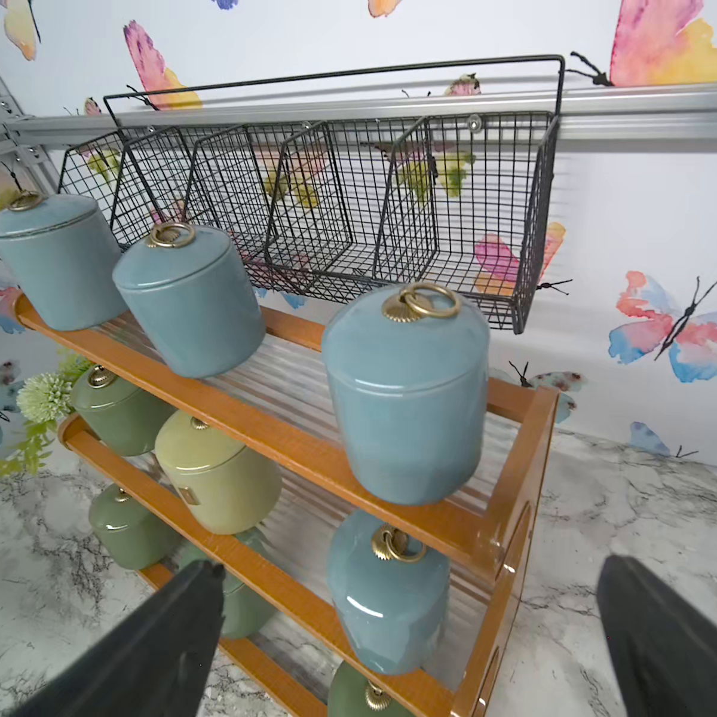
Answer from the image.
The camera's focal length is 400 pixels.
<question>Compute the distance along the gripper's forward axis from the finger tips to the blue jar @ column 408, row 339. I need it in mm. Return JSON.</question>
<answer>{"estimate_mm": 83}</answer>
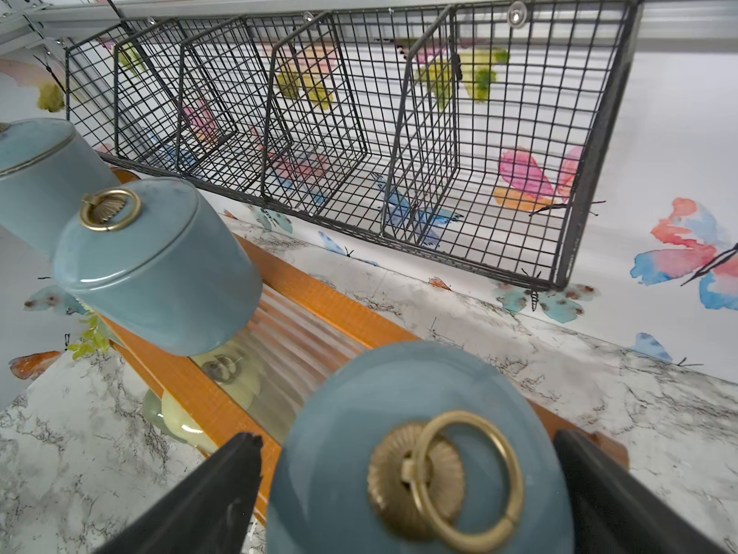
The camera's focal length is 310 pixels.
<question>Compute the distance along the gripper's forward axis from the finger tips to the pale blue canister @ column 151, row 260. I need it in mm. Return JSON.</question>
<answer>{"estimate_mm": 72}</answer>
